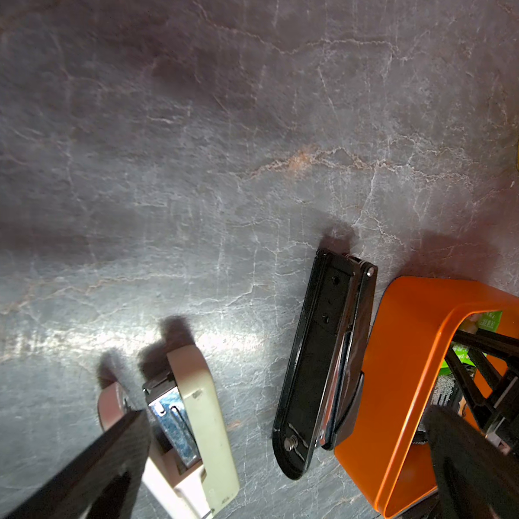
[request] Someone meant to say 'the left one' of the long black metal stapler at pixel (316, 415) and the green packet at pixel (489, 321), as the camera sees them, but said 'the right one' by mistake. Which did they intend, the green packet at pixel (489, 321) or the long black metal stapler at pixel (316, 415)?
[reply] The long black metal stapler.
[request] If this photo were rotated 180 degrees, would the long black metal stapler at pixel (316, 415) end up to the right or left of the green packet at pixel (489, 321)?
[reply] Right.
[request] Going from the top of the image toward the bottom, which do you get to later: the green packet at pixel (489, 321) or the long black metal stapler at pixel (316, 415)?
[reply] The long black metal stapler.
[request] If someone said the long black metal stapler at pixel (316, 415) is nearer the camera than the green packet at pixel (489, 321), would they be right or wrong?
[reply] Right.
